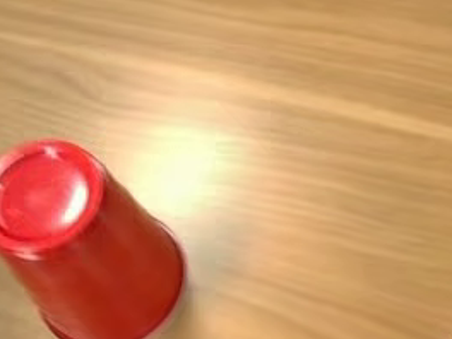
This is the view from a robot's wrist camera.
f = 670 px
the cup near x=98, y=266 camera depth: 33.2 centimetres
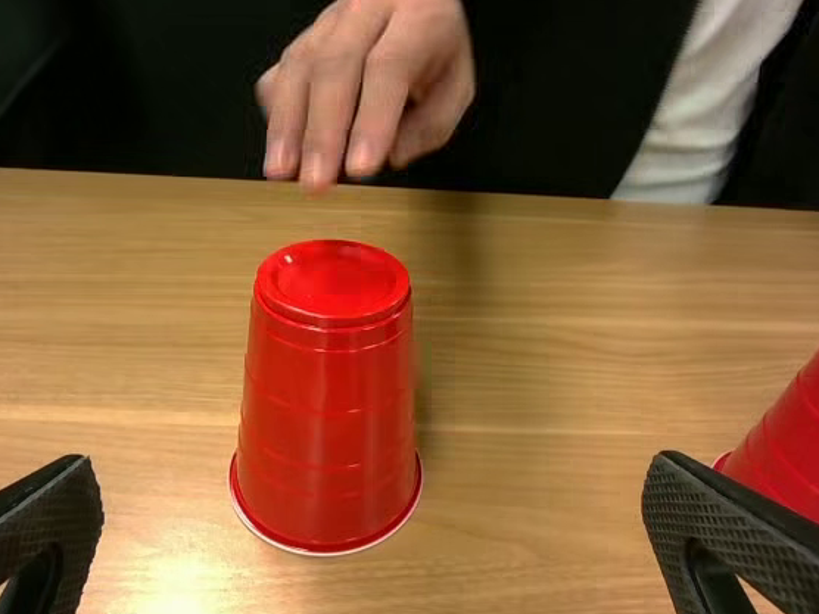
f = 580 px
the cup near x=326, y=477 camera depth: 22.6 centimetres
